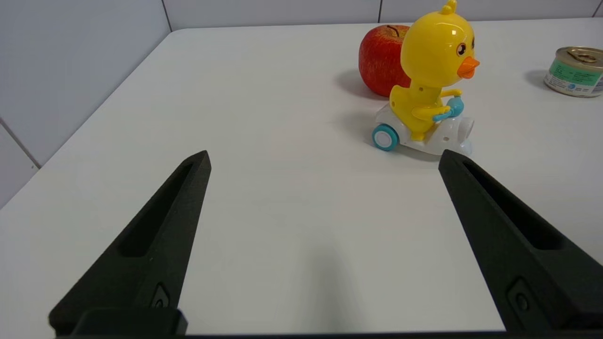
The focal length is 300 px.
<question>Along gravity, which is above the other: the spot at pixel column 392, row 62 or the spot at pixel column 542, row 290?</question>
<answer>the spot at pixel column 542, row 290</answer>
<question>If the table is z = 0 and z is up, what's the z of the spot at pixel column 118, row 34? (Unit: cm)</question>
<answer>about 5.1 centimetres</answer>
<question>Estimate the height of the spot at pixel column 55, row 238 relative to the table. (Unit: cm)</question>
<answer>about 0.0 centimetres</answer>
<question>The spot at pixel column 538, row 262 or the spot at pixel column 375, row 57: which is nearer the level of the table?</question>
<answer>the spot at pixel column 375, row 57</answer>
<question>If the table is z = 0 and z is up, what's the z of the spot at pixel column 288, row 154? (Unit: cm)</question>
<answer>about 0.0 centimetres</answer>
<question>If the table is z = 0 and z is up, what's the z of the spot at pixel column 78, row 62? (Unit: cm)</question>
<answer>about 5.3 centimetres</answer>
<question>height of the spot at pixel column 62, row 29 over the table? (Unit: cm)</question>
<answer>about 8.8 centimetres</answer>
